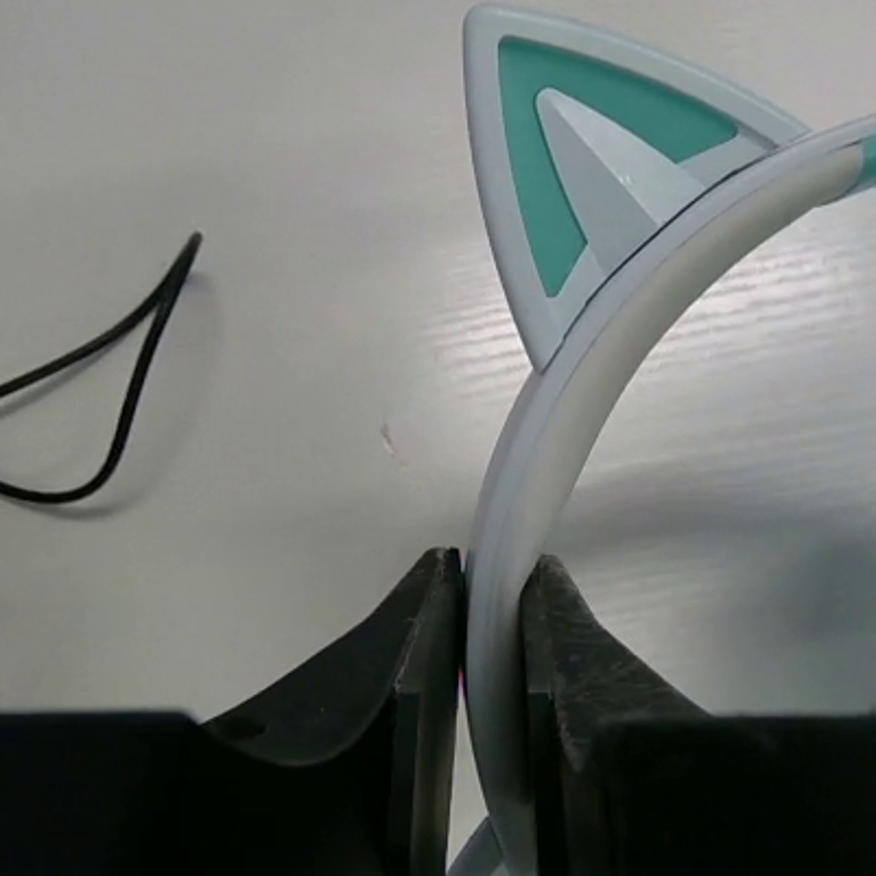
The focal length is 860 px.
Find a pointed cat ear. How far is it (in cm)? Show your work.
Position in the image: (599, 134)
Edge pixels: (468, 20), (655, 230)
Span in the image = sqrt((655 - 468)^2 + (230 - 20)^2) = 281 px
Actual span: about 4.1 cm
Depth = focal length * actual span / span in the image = 860 * 4.1 / 281 = 12.5 cm
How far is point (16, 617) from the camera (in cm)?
23.5
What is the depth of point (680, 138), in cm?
12.5
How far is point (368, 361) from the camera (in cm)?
25.3
